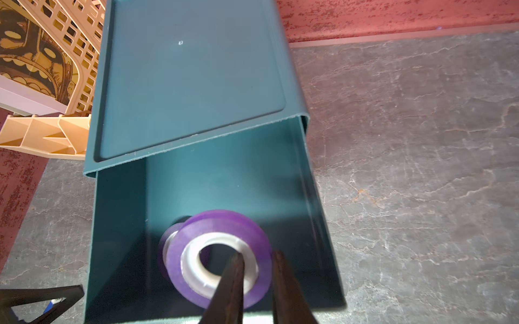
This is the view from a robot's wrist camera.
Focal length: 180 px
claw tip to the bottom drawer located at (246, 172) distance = 4.2 in
